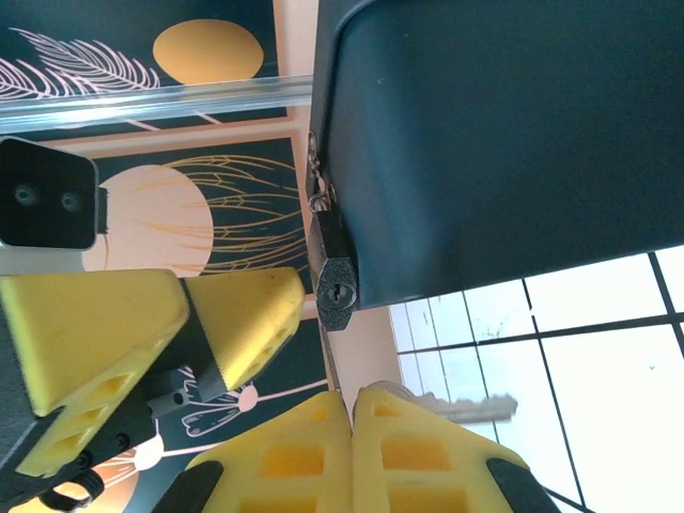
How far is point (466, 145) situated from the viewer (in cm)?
9.2

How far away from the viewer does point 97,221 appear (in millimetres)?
194

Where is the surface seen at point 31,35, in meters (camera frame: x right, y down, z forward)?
(-0.459, -0.333, 0.619)

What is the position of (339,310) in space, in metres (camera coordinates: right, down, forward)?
(-0.001, 0.015, 0.127)

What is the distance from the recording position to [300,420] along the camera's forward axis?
0.077 metres

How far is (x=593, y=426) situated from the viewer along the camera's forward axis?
22.2cm

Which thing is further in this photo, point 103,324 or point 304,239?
point 304,239

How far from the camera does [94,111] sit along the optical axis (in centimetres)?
76.1

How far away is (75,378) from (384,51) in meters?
0.100

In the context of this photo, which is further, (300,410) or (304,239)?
(304,239)

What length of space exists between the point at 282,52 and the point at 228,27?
0.347 feet

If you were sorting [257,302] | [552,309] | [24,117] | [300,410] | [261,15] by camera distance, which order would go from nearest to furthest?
[300,410] < [257,302] < [552,309] < [261,15] < [24,117]

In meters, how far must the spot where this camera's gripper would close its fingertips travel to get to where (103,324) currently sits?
0.062

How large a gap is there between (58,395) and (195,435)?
0.658 m

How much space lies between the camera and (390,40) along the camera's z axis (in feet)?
0.294

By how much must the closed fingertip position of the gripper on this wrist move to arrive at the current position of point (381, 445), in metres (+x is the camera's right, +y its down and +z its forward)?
(0.004, -0.004, -0.025)

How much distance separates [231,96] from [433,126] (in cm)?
79.0

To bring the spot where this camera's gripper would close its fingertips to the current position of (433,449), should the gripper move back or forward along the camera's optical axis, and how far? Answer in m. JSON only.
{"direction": "back", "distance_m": 0.024}

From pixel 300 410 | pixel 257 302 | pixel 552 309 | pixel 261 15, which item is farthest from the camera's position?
pixel 261 15

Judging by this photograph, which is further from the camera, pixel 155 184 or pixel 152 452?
pixel 155 184

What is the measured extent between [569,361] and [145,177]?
0.749 meters

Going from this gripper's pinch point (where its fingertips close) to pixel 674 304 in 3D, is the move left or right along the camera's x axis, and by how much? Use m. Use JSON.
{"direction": "right", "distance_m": 0.129}

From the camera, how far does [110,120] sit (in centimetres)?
77.1

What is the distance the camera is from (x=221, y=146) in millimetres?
793

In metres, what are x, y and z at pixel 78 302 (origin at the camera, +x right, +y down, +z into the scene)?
(-0.063, 0.010, 0.100)

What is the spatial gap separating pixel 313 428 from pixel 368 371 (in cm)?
64.7

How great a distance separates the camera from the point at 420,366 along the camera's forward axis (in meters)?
0.534
